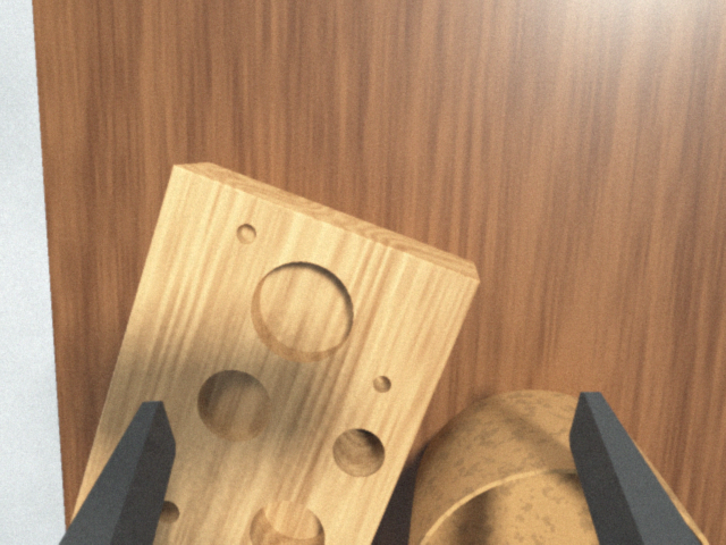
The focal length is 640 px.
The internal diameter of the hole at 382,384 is 5 mm.
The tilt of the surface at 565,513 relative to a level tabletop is 0 degrees.
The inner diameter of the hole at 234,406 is 20 mm.
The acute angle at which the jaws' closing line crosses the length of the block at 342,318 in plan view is 69 degrees.
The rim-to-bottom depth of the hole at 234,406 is 5 mm.
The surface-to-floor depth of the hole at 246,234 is 5 mm.
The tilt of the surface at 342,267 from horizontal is 0 degrees.
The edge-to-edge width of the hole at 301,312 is 27 mm.
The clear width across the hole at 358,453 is 14 mm.
